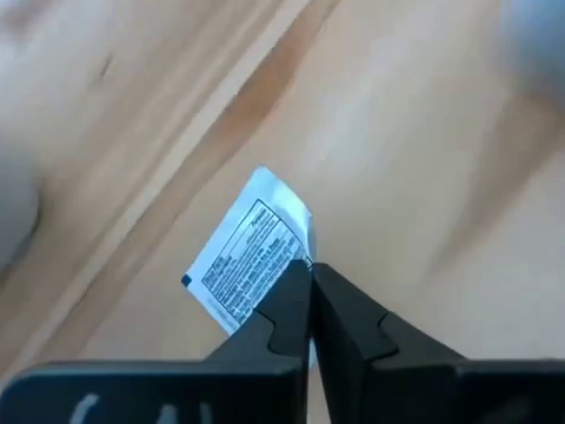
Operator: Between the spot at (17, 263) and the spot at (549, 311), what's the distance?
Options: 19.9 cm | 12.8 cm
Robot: 19.9 cm
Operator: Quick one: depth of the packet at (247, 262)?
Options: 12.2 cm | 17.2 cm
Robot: 12.2 cm
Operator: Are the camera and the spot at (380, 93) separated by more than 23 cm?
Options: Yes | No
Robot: No
